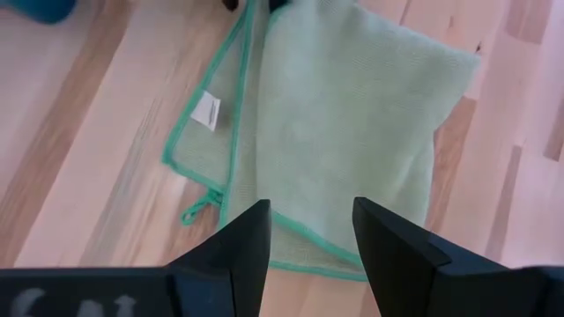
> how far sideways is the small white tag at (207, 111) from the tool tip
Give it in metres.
Left by 0.074 metres
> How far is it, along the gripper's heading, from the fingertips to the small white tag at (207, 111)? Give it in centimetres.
14.0 centimetres
